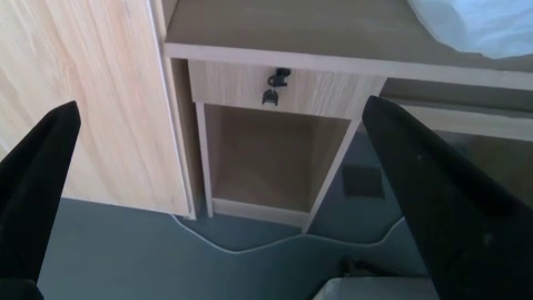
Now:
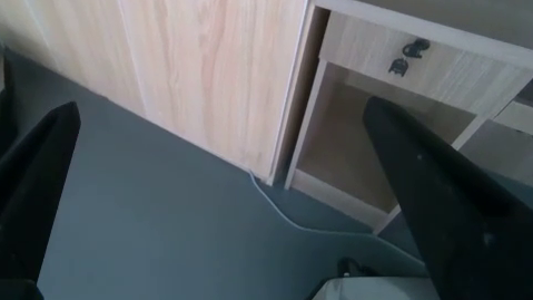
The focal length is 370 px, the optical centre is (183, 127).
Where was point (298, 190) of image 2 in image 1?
[223, 214]
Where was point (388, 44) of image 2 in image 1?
[253, 78]
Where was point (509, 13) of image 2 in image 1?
[348, 25]
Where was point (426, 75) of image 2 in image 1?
[297, 97]
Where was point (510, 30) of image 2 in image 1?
[354, 44]
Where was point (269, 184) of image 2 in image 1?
[193, 218]
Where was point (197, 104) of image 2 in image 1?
[90, 169]
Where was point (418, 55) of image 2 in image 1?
[284, 83]
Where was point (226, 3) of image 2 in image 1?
[77, 72]
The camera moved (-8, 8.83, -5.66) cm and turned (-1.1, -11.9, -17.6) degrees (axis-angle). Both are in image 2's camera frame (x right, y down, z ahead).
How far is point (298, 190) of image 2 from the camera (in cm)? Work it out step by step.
Same point in image 1: (223, 214)
Lens distortion: small
With the camera's turn undone = (223, 214) rotated by (1.1, 11.9, 17.6) degrees = (273, 230)
Disparity in y = 230 - 190 = 40 px
Pixels from centre = 230 - 127 = 103 px
Depth = (focal length × move down - pixels from centre × move ahead) / disparity = (370 × 8.83 - 103 × (-5.66)) / 40 = (3267.1 - (-582.98)) / 40 = 3850.08 / 40 = 96.3 cm
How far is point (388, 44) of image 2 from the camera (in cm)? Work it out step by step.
Same point in image 1: (253, 78)
Lens distortion: small
With the camera's turn undone = (253, 78) rotated by (1.1, 11.9, 17.6) degrees = (350, 105)
Disparity in y = 105 - 44 = 61 px
Pixels from centre = 105 - 127 = -22 px
Depth = (focal length × move down - pixels from centre × move ahead) / disparity = (370 × 8.83 - (-22) × (-5.66)) / 61 = (3267.1 - 124.52) / 61 = 3142.58 / 61 = 51.5 cm
